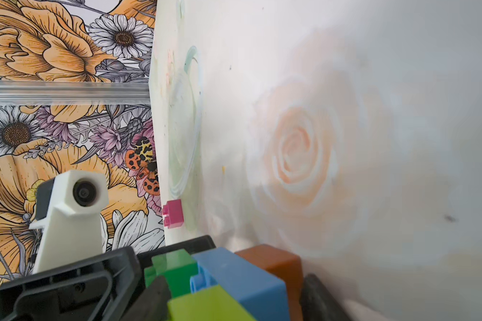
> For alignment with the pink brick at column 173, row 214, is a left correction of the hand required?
Yes
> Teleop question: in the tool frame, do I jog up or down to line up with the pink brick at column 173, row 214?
Shift down.
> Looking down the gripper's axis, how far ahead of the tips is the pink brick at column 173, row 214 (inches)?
The pink brick at column 173, row 214: 7.8 in.
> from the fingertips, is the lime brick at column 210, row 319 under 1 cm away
No
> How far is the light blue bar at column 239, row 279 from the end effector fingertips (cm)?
Estimated at 0.4 cm.
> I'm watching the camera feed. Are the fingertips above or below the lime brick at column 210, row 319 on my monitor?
In the photo, the fingertips are above the lime brick at column 210, row 319.
